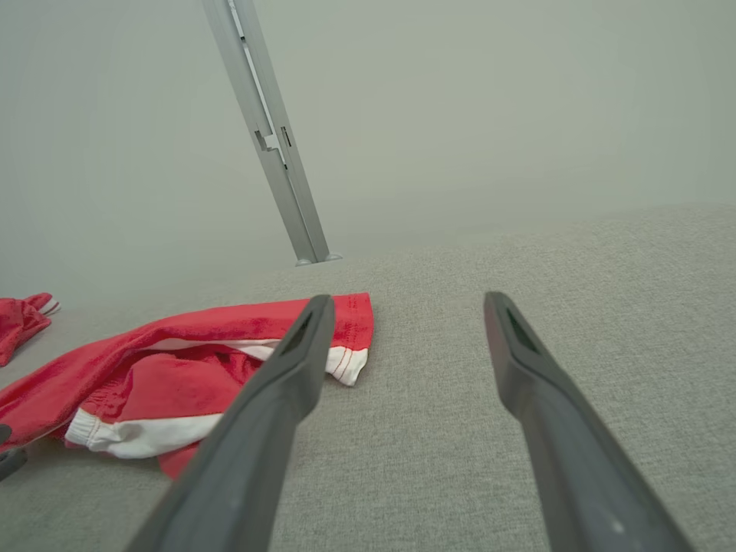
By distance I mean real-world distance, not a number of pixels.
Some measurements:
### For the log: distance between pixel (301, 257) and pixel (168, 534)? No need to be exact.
Around 79 centimeters.

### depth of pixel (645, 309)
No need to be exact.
Roughly 27 centimeters from the viewpoint.

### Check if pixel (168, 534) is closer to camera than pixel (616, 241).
yes

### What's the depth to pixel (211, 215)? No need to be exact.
About 80 centimeters from the camera.

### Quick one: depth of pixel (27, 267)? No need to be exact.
90 centimeters from the camera.

